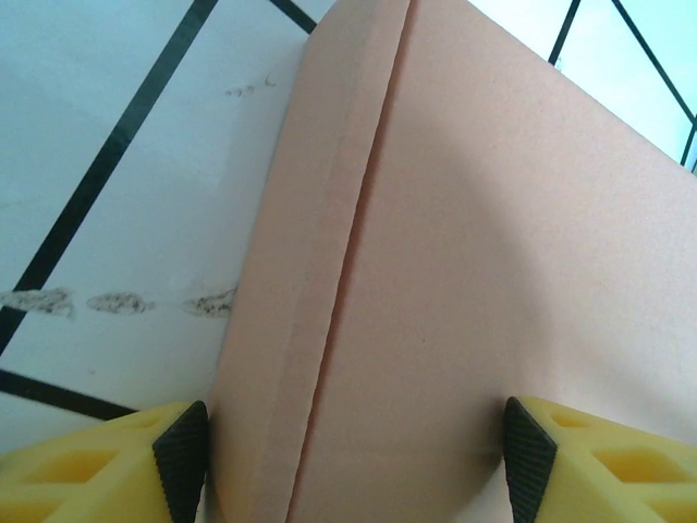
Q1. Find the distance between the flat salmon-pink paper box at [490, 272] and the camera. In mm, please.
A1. About 88 mm

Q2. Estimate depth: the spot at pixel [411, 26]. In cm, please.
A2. About 7.6 cm

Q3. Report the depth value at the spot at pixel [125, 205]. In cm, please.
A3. About 8.9 cm

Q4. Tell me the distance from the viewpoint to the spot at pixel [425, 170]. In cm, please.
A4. About 8.0 cm

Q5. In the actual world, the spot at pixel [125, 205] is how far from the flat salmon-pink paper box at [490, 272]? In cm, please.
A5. About 7.6 cm

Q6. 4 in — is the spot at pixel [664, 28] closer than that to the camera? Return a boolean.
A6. False

